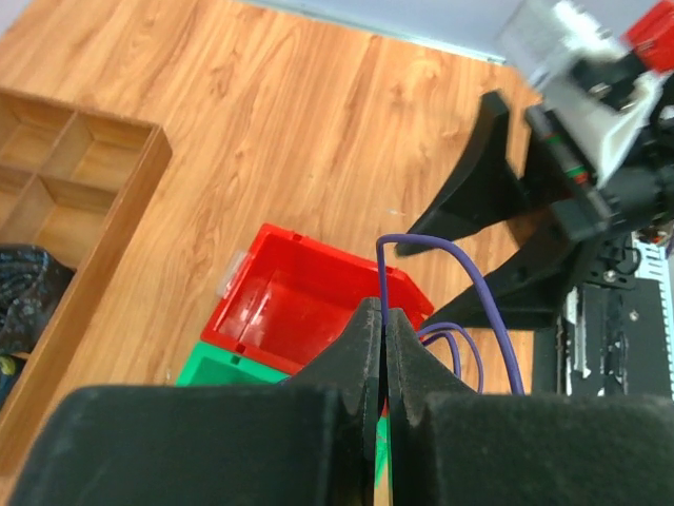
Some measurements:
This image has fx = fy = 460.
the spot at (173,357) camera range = 44.9 cm.
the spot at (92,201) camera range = 49.9 cm.
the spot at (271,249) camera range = 43.9 cm.
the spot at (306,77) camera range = 61.7 cm.
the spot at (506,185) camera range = 27.2 cm.
